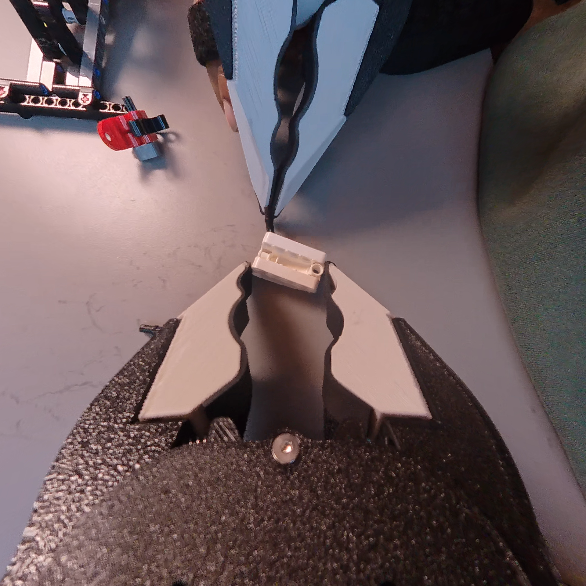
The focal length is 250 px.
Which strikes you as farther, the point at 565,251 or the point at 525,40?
the point at 525,40

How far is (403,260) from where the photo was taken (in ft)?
0.539

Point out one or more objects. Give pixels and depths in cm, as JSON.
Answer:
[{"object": "white lego block", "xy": [290, 263], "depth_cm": 14.7}, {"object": "green chair", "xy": [539, 222], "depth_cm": 13.8}]

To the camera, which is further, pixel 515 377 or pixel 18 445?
pixel 515 377

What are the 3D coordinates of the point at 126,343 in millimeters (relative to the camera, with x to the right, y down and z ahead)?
(-94, 28, 139)

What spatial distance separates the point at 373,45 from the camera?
4.48 inches

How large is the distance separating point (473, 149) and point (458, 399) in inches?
8.18

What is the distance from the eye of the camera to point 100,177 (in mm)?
160

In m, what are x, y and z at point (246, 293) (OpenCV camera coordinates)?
(-0.023, 0.000, 0.124)

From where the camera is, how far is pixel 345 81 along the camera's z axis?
0.390 ft

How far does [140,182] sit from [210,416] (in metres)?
0.164

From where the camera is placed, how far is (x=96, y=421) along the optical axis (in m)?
0.060

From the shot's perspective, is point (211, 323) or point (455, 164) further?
point (455, 164)

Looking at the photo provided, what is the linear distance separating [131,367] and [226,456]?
0.142 feet

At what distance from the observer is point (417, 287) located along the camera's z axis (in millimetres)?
161

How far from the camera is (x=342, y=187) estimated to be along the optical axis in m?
0.173

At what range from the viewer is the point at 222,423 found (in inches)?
2.33

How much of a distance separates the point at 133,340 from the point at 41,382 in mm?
49
